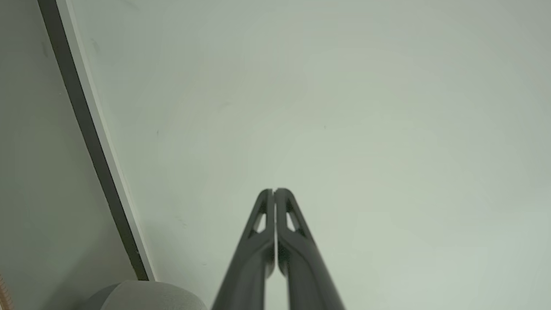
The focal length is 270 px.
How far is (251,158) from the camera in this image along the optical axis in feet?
2.15

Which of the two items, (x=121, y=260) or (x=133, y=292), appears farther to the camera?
(x=121, y=260)

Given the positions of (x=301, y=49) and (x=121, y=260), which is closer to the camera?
(x=301, y=49)

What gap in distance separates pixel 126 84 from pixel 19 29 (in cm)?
19.8

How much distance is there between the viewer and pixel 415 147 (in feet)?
2.02

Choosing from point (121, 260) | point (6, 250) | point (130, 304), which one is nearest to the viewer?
point (6, 250)

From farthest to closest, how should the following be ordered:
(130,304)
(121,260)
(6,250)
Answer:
(121,260)
(130,304)
(6,250)

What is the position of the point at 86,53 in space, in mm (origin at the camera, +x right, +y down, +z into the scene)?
(-397, -212, 538)

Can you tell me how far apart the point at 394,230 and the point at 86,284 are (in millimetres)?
820

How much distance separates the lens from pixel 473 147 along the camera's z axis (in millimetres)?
603

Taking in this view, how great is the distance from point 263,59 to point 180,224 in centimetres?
54.0

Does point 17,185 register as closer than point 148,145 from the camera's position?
Yes

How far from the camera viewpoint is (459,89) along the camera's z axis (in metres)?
0.54

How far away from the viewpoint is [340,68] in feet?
1.76

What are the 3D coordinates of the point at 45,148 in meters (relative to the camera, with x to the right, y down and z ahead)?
(-0.469, -0.013, 0.516)

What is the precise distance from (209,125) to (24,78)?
1.158ft

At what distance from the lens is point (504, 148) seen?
597 millimetres

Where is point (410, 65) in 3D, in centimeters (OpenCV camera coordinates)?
(26.0, -17.4, 52.5)

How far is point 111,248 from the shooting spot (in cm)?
74.9

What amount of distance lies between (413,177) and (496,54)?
0.30 m

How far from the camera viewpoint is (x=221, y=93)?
1.885 ft

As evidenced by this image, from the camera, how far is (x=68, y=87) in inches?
21.88

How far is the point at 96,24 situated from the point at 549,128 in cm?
96.9
